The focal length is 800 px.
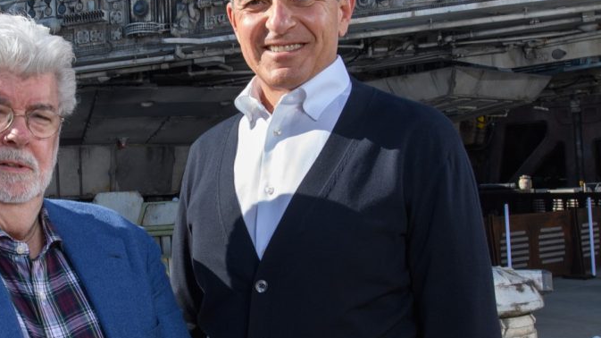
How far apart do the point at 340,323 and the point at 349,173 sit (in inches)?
14.0

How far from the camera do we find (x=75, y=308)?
187 centimetres

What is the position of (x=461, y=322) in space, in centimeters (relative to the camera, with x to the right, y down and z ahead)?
(36, 35, 185)

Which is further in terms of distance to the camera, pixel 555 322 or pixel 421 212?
pixel 555 322

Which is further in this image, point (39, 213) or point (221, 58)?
point (221, 58)

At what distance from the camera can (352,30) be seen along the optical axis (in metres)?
11.7

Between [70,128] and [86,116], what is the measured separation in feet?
1.28

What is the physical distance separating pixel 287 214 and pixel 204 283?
1.09 feet

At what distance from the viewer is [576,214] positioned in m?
14.0

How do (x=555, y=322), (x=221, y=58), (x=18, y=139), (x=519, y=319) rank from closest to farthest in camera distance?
(x=18, y=139) → (x=519, y=319) → (x=555, y=322) → (x=221, y=58)

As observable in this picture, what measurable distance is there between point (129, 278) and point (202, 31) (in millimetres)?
10126

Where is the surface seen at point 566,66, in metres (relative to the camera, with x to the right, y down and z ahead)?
(4.77, -1.82, 15.53)

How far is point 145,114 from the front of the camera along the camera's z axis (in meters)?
13.3

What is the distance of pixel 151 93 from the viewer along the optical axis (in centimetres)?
1278

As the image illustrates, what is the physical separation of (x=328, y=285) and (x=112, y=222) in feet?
2.11

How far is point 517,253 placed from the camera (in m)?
13.1

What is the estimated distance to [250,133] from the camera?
7.20 ft

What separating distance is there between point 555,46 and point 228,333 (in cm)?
1192

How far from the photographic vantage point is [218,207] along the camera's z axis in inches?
83.0

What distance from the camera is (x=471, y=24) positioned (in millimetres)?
11850

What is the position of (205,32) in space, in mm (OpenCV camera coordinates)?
(-1400, -1972, 11770)

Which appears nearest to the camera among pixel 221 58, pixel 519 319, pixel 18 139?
pixel 18 139

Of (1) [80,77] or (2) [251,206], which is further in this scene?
(1) [80,77]
